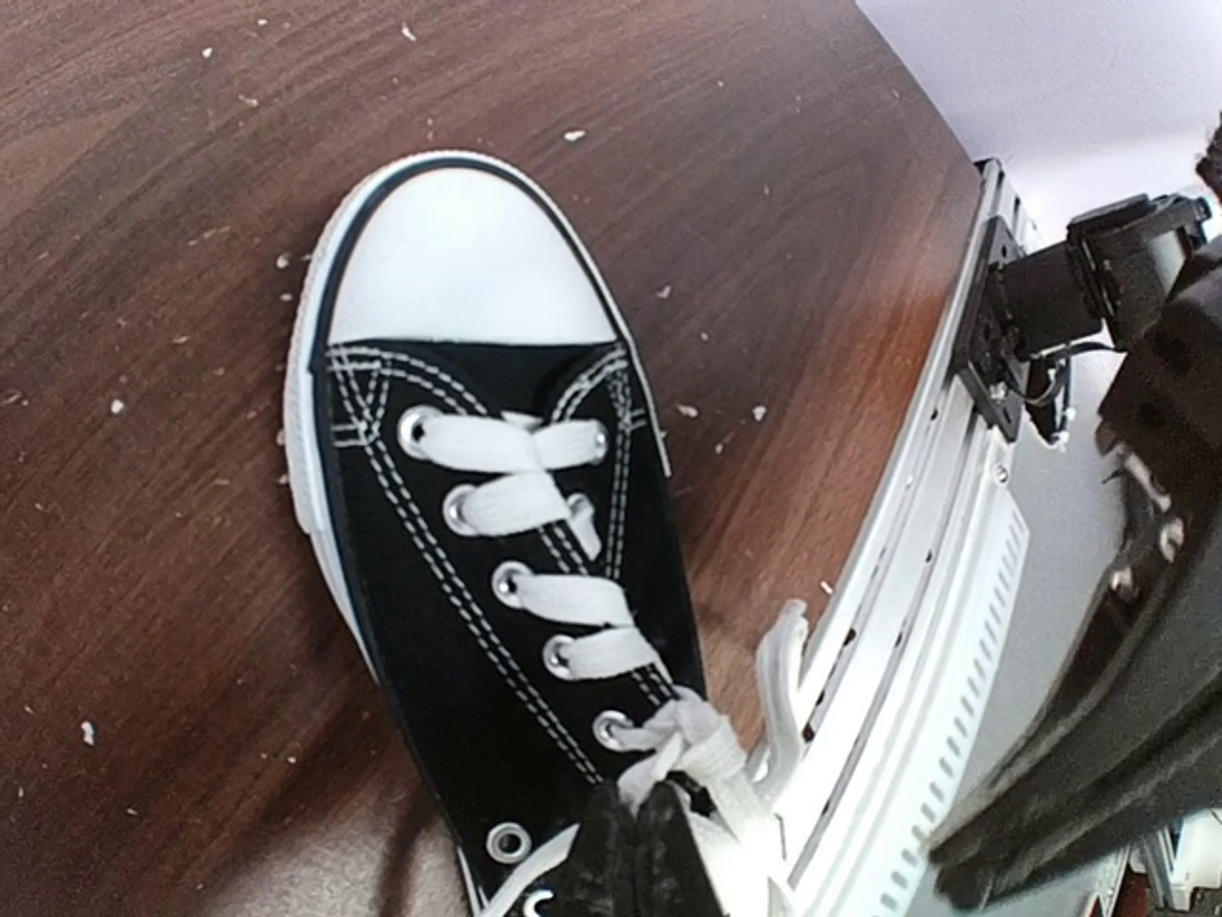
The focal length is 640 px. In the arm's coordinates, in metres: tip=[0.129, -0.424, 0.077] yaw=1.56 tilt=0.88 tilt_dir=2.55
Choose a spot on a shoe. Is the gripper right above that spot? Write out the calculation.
Shoe: pixel (499, 537)
Where the gripper would land: (545, 777)
Error right in the picture ≈ -0.015 m
Error up in the picture ≈ 0.047 m
Picture right, in the arm's axes = (cos(yaw), sin(yaw)) = (cos(1.56), sin(1.56)) = (0.011, 1.000)
Picture up, in the arm's axes = (-sin(yaw), cos(yaw)) = (-1.000, 0.011)
Move = error right × picture right + error up × picture up = -0.015 × (0.011, 1.000) + 0.047 × (-1.000, 0.011) = (-0.047, -0.014) m
Goal = tip + move = (0.129, -0.424) + (-0.047, -0.014) = (0.082, -0.438) m
Distance to move = √((-0.047)² + (-0.014)²) = 0.049 m
Lined up (within 0.02 m)? 0.049 ≥ 0.02, so no
